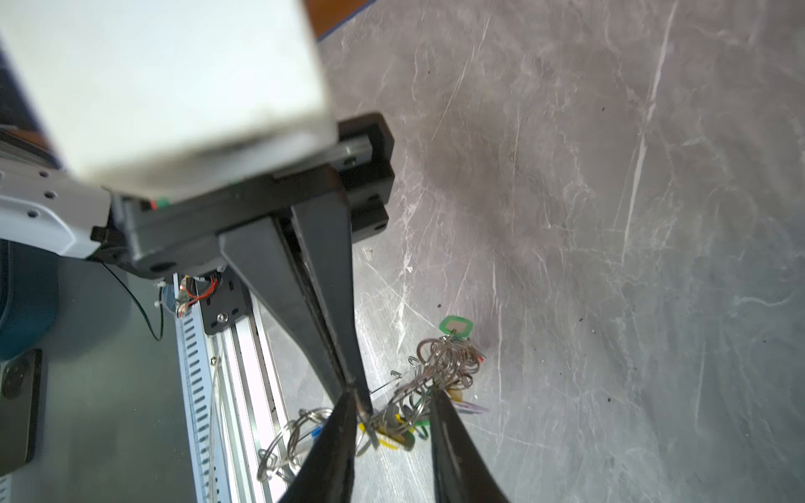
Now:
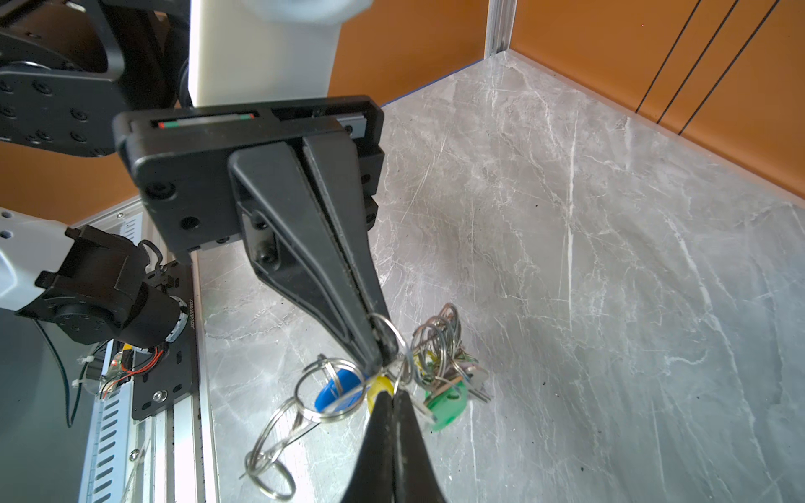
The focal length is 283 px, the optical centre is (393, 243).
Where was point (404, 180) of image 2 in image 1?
[435, 84]
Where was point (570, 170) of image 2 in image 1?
[661, 52]
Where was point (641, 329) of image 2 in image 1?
[712, 265]
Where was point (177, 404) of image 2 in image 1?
[238, 323]
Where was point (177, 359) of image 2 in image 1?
[230, 287]
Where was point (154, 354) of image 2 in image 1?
[211, 282]
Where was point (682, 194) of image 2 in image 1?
out of view
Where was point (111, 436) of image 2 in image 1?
[193, 346]
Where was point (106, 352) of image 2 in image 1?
[174, 281]
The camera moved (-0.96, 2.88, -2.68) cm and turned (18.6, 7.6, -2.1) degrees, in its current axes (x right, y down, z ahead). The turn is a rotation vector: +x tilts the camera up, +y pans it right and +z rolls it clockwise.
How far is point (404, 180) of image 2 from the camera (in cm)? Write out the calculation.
Match in image 1: (435, 84)
Lens distortion: small, but non-square pixels can throw off triangulation
Estimated depth: about 45.6 cm
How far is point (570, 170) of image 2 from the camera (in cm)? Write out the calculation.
Match in image 1: (661, 52)
Lens distortion: small, but non-square pixels can throw off triangulation
Estimated depth: about 41.5 cm
